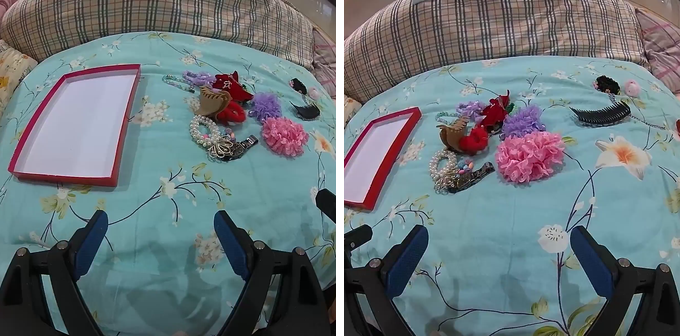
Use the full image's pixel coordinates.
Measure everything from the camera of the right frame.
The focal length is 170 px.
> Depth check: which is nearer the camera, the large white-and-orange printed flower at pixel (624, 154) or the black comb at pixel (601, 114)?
the large white-and-orange printed flower
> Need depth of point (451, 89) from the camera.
~43.3 cm
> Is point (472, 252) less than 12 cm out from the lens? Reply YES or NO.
NO
